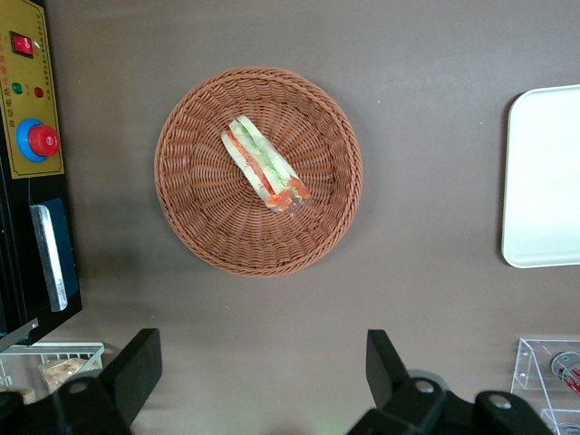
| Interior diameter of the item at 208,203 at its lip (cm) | 27.3 cm |
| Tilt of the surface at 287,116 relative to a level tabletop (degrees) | 7° |
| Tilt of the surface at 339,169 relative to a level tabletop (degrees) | 61° |
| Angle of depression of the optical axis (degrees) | 76° |
